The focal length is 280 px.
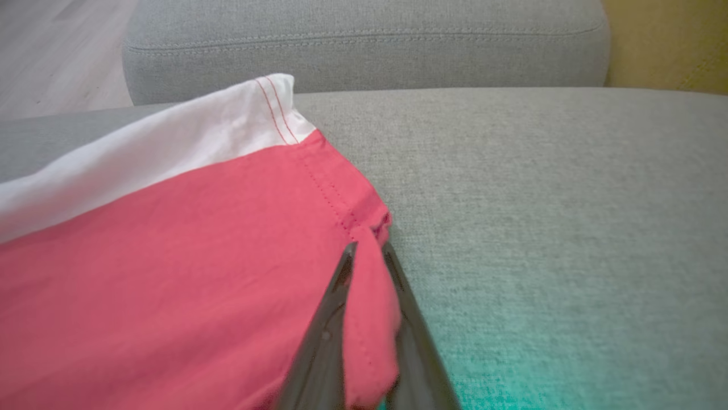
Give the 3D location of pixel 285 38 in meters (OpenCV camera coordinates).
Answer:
(-0.076, -0.183, 0.266)

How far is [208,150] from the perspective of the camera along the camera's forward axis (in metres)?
0.134

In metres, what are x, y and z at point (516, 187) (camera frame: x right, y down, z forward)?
(0.070, -0.019, 0.129)

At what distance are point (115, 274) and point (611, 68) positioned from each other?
0.478 meters

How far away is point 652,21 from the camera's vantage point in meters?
0.262

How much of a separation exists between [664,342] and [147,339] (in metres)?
0.179

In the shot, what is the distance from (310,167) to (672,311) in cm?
15.5

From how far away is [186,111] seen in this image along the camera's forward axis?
0.129 meters

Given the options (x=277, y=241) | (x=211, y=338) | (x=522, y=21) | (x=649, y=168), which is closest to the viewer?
(x=211, y=338)

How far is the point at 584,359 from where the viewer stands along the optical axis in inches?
3.63

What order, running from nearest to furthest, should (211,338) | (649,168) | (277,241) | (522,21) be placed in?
(211,338)
(277,241)
(649,168)
(522,21)

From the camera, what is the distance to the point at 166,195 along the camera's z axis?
0.128 meters

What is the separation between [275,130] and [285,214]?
0.049 meters

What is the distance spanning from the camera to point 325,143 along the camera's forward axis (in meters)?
0.134

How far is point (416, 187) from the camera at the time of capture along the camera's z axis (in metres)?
0.129

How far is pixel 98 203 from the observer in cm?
12.6

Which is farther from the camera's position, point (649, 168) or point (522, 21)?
point (522, 21)

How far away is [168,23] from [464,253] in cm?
36.1

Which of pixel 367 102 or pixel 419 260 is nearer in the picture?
pixel 419 260

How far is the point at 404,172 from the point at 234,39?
9.97 inches

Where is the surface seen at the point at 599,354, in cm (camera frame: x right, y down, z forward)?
(8.0, 4.3, 9.3)

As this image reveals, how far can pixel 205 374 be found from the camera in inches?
3.32

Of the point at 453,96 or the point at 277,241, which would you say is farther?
the point at 453,96
